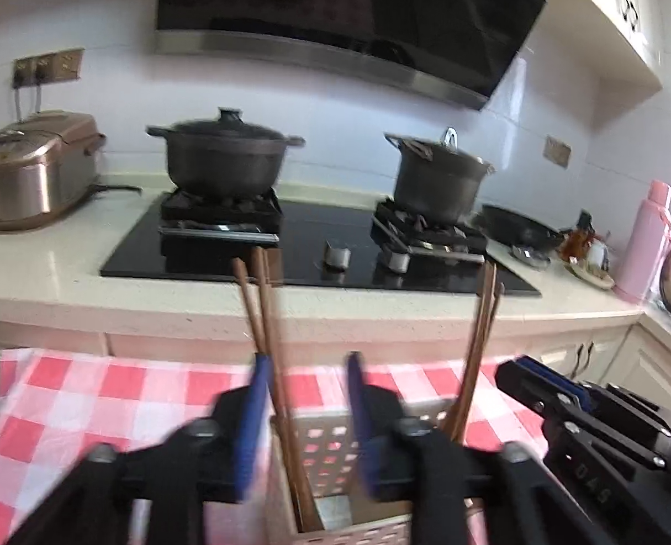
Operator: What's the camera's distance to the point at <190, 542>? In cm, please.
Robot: Approx. 4.5 cm.
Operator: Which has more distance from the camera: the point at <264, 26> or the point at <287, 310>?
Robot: The point at <264, 26>.
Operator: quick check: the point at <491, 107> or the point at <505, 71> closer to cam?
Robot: The point at <505, 71>.
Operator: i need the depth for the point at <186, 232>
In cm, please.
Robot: Approx. 53.2 cm.
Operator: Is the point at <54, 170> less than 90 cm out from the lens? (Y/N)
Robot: Y.
